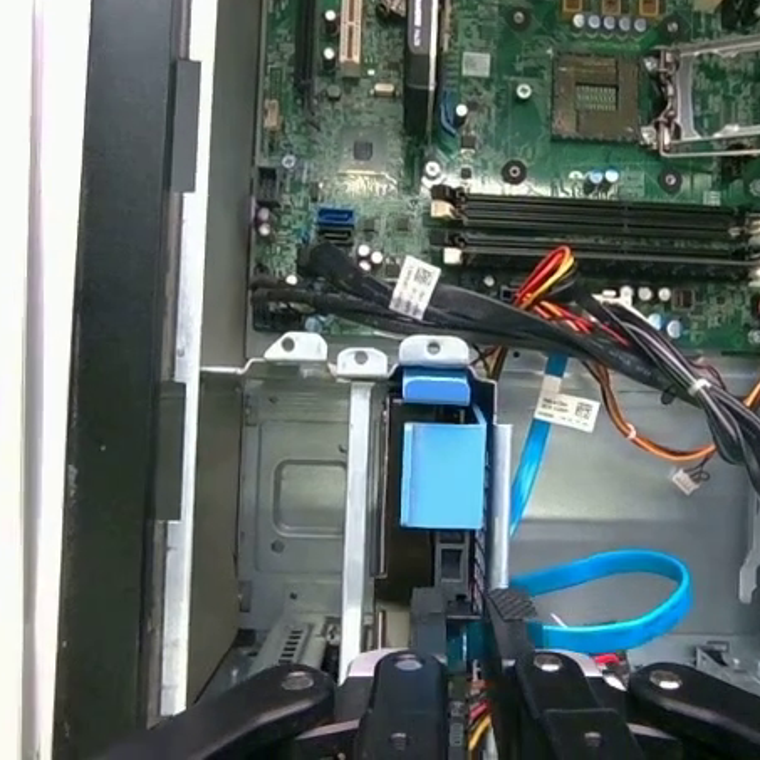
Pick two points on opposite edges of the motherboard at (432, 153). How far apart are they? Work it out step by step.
Real span ≈ 22.5 cm
Endpoints: (257, 153), (750, 153)
Span in pixels = 750 - 257 = 493 px
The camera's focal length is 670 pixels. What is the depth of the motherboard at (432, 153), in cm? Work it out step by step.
Distance from the camera = focal length · real span / span in pixels = 670 · 22.5 / 493 = 30.6 cm
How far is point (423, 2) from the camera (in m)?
0.24
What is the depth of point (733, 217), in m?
0.31
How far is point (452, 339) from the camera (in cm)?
16.6
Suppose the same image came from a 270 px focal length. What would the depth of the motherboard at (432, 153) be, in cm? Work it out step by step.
Distance from the camera = focal length · real span / span in pixels = 270 · 22.5 / 493 = 12.3 cm
